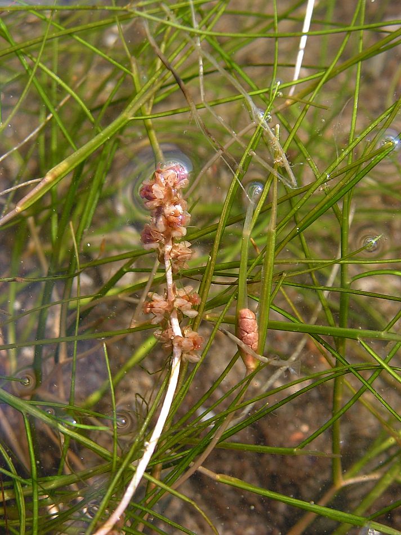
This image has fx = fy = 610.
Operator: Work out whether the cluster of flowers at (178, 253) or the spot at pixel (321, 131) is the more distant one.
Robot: spot at pixel (321, 131)
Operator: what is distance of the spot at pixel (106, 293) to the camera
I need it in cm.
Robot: 13
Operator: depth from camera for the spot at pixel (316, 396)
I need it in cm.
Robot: 13
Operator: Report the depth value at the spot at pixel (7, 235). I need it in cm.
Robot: 13
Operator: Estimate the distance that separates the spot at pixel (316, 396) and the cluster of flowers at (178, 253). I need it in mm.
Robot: 53
